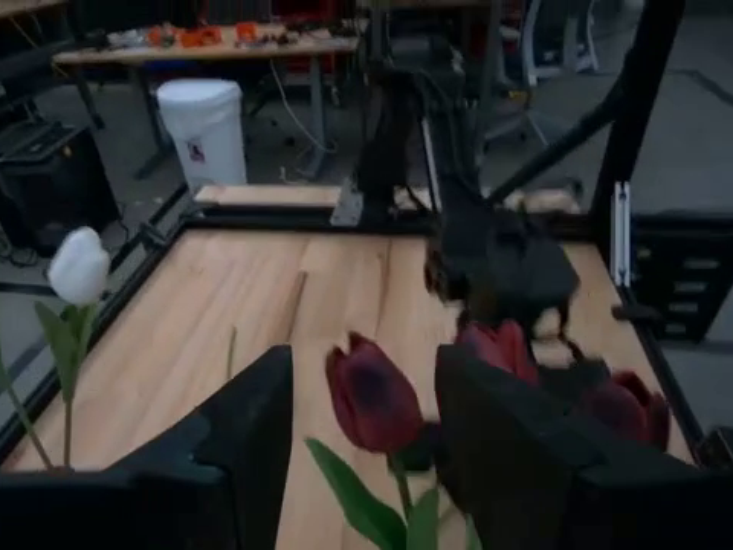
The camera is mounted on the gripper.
i need the depth for the spot at pixel (x=248, y=423) 7 centimetres
Which one is farther, camera-wise: the spot at pixel (x=594, y=83) or the spot at pixel (x=319, y=145)? the spot at pixel (x=594, y=83)
The spot at pixel (x=716, y=294) is less than 180 centimetres from camera, true? Write 1 for yes and 0 for no. 1
From the camera, how far is the spot at pixel (x=208, y=434)? 6 centimetres
Report the depth value at the spot at pixel (x=29, y=22). 327 centimetres
Tell me if the spot at pixel (x=509, y=77) is nearer to the camera than 200 centimetres. Write 1 for yes and 0 for no. 0
